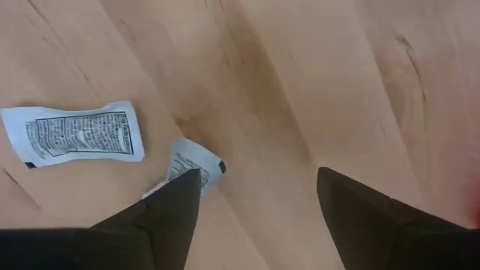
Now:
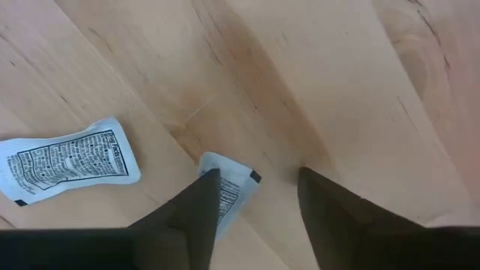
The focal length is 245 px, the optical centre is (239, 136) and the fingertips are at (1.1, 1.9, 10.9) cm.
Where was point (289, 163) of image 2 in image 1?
[277, 162]
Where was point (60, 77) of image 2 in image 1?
[86, 58]
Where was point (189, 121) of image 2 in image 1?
[193, 114]
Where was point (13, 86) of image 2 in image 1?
[42, 60]
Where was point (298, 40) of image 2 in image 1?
[299, 55]
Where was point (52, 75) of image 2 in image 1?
[79, 55]
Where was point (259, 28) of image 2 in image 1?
[267, 39]
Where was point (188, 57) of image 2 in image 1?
[201, 54]
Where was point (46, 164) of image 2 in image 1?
[61, 134]
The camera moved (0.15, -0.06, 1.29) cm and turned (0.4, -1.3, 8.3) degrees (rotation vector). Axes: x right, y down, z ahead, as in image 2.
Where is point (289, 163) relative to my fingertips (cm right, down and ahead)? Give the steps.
Same point in image 1: (277, 162)
Lens distortion: small
Without the rotation = (277, 162) rotated by (-0.4, 1.3, -8.3) degrees = (286, 158)
Shift in y = 158 - 163 = -5 px, too small to triangulate
Estimated depth ≈ 11.1 cm
Right of the camera = (x - centre x) * depth / focal length = (289 - 239) * 11.1 / 245 = 2.3 cm
Down from the camera = (y - centre y) * depth / focal length = (163 - 136) * 11.1 / 245 = 1.2 cm
From the fingertips = (right, down, depth) - fingertips = (2.3, 1.2, 11.1) - (1.1, 1.9, 10.9) = (1.2, -0.7, 0.2) cm
Would closing now pinch that exact spot? yes
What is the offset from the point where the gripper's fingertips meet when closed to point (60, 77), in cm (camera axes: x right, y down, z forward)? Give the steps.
Same point in image 1: (86, 58)
Lens distortion: small
Without the rotation = (86, 58) rotated by (-0.4, 1.3, -8.3) degrees = (85, 83)
Shift in x = 85 - 60 = 25 px
Pixels from centre = 85 - 239 = -154 px
Depth = (focal length * move right - pixels from centre * move ahead) / shift = (245 * 0.15 - (-154) * 1.29) / 25 = (36.75 - (-198.66)) / 25 = 235.41 / 25 = 9.4 cm
Right of the camera = (x - centre x) * depth / focal length = (60 - 239) * 9.4 / 245 = -6.9 cm
Down from the camera = (y - centre y) * depth / focal length = (77 - 136) * 9.4 / 245 = -2.3 cm
From the fingertips = (right, down, depth) - fingertips = (-6.9, -2.3, 9.4) - (1.1, 1.9, 10.9) = (-8.0, -4.2, -1.5) cm
Would closing now pinch that exact spot? no
